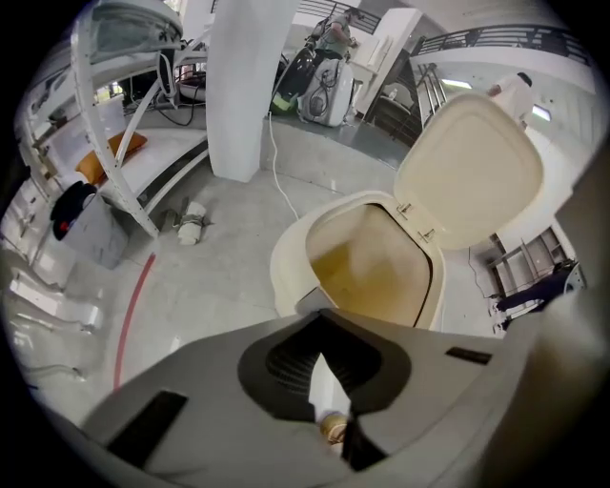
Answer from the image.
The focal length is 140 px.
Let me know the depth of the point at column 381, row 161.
Around 659 millimetres.

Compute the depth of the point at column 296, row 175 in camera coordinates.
Around 769 millimetres.

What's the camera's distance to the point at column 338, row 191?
Around 826 millimetres.

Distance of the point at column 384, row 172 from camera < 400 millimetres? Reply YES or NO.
NO.

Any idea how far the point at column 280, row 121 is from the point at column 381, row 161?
Around 546 millimetres.

